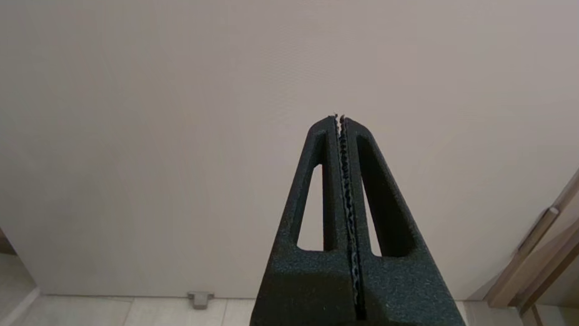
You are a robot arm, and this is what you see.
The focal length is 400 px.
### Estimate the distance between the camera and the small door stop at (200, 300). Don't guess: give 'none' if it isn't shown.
0.883 meters from the camera.

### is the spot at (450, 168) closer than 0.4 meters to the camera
No

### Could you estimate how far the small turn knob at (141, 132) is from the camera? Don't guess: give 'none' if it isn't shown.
none

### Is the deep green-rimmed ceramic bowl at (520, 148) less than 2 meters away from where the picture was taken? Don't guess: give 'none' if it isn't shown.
none

